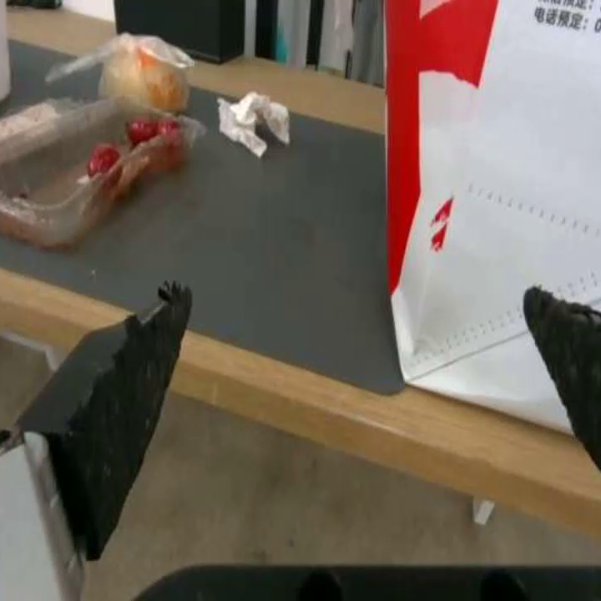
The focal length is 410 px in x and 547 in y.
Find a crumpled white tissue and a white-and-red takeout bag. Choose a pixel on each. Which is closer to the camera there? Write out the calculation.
Crumpled white tissue: at (256, 118), depth: about 46.8 cm
White-and-red takeout bag: at (559, 184), depth: about 19.1 cm
Depths: 19.1 < 46.8
Closer to the camera: white-and-red takeout bag
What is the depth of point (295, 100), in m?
0.634
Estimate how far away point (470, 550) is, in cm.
110.5
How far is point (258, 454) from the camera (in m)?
1.177
